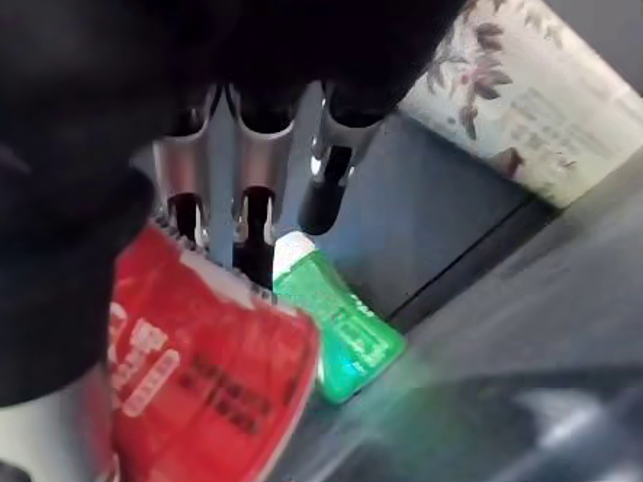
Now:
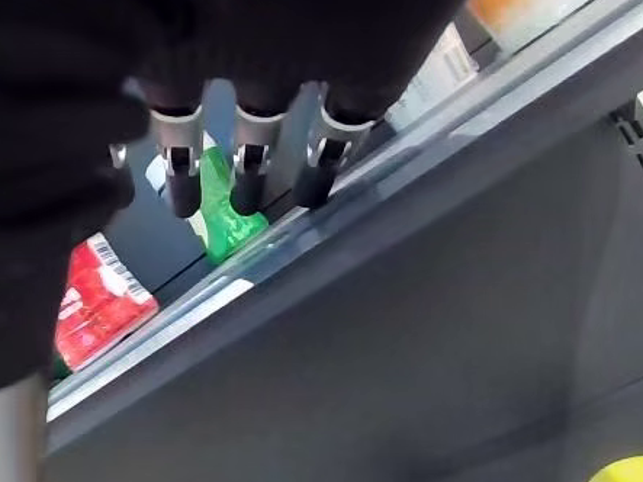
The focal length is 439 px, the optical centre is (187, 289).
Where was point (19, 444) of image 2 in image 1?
on the gripper
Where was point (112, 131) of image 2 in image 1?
on the gripper
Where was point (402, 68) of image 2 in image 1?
on the gripper
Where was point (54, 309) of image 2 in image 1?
on the gripper
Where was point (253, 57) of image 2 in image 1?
on the gripper
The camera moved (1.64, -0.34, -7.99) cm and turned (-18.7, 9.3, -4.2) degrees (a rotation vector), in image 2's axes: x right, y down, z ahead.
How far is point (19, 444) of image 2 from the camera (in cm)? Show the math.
Same point in image 1: it moves with the camera, so can't triangulate
Estimated depth ≈ 7.3 cm
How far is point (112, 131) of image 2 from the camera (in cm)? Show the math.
Same point in image 1: it moves with the camera, so can't triangulate
Estimated depth ≈ 6.1 cm
